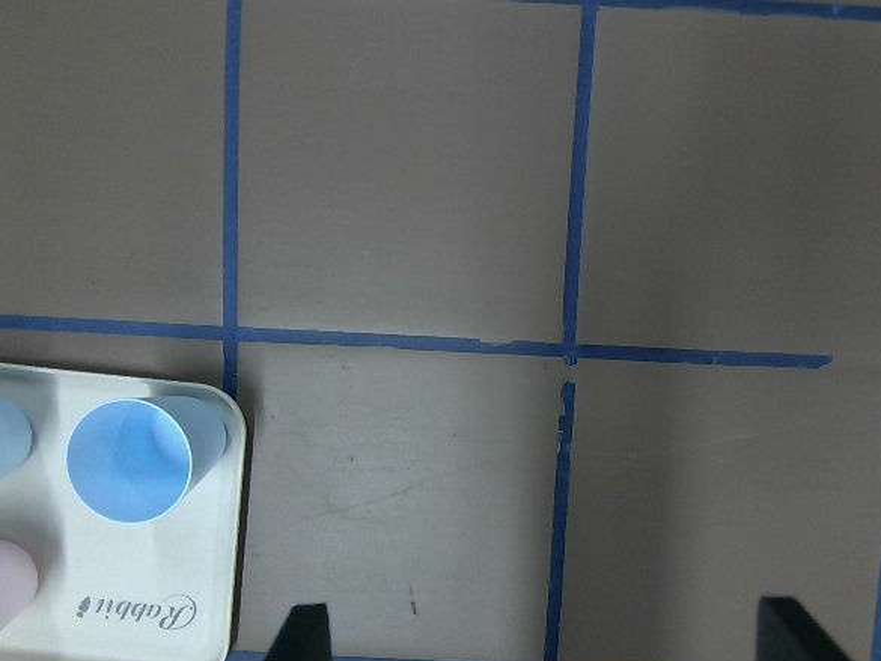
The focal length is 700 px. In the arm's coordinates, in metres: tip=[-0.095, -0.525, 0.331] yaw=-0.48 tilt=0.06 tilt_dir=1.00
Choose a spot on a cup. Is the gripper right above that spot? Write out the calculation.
Cup: pixel (139, 452)
Spot straight below the gripper: (505, 419)
Error right in the image ≈ -0.251 m
Error up in the image ≈ -0.014 m
Image right, in the arm's axes = (cos(yaw), sin(yaw)) = (cos(-0.48), sin(-0.48)) = (0.887, -0.462)
Image up, in the arm's axes = (-sin(yaw), cos(yaw)) = (0.462, 0.887)
Move = error right * image right + error up * image up = -0.251 * (0.887, -0.462) + (-0.014) * (0.462, 0.887) = (-0.229, 0.104) m
Target = tip + move = (-0.095, -0.525) + (-0.229, 0.104) = (-0.324, -0.421) m
Length of the move = sqrt((-0.229)^2 + 0.104^2) = 0.252 m
Lined up (within 0.02 m)? 0.252 >= 0.02, so no
